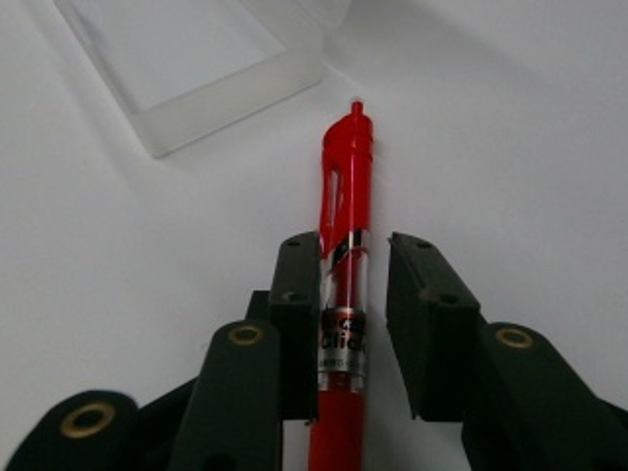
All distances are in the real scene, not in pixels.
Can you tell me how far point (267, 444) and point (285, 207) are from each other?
91 mm

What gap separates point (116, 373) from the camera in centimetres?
10.7

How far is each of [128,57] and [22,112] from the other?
1.74 inches

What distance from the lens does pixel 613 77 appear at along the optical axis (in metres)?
0.162

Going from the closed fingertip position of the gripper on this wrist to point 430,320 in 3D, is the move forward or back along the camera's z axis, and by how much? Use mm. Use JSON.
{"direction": "back", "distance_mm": 43}

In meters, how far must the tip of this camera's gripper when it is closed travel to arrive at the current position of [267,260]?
0.024

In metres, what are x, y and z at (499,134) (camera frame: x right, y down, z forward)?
(0.064, -0.035, 0.148)

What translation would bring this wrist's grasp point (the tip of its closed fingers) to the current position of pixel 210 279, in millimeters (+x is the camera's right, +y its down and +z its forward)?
(-37, 4, 8)

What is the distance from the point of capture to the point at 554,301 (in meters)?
0.117

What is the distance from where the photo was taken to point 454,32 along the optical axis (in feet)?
0.576

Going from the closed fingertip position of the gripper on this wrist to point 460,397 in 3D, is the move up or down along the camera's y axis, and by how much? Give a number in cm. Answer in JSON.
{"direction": "down", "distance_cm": 1.9}

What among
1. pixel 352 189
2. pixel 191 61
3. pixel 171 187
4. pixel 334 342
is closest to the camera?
pixel 334 342

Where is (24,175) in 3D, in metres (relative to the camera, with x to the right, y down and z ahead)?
(-0.096, -0.020, 0.139)

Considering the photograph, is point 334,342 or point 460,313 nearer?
point 460,313

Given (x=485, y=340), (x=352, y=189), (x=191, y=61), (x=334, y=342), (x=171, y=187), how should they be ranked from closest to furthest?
(x=485, y=340)
(x=334, y=342)
(x=352, y=189)
(x=171, y=187)
(x=191, y=61)

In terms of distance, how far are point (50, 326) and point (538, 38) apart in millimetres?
203

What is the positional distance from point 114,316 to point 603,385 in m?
0.128

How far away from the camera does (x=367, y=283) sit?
4.08 inches

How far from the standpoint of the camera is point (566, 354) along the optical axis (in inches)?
4.34

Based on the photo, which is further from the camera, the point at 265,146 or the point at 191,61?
the point at 191,61

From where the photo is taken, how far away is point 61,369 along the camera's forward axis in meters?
0.108

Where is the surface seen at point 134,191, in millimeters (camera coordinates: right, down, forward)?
(-58, -14, 136)

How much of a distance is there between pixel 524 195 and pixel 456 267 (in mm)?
36

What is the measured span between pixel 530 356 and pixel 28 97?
0.599ft

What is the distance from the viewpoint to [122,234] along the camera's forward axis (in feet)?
0.419

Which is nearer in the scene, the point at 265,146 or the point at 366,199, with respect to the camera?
the point at 366,199

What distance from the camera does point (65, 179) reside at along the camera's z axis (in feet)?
0.454
